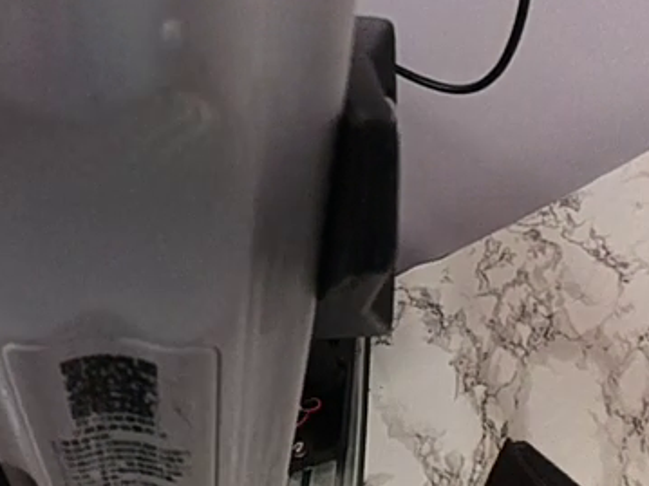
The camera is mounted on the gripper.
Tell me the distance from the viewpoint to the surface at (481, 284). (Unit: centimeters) 56.8 cm.
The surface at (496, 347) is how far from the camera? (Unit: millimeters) 479 mm.
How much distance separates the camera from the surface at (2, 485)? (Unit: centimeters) 8.7 cm.
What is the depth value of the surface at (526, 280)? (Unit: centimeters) 53.4 cm.
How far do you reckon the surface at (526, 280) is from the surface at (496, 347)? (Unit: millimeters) 85 mm.
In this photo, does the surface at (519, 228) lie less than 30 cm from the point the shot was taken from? No.
